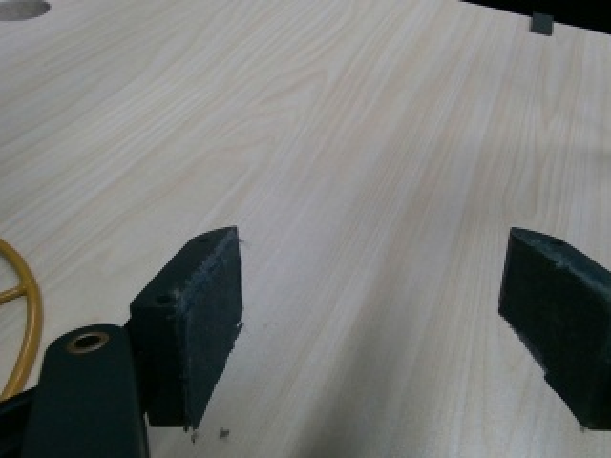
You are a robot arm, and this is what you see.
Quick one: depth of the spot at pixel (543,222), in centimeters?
22.4 cm
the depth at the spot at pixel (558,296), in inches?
3.1 in
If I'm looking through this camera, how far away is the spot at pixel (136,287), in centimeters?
19.4 cm
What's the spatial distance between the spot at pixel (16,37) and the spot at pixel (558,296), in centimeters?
41.8 cm
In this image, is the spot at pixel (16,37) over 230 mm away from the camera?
yes
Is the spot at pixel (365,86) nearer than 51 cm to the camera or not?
yes
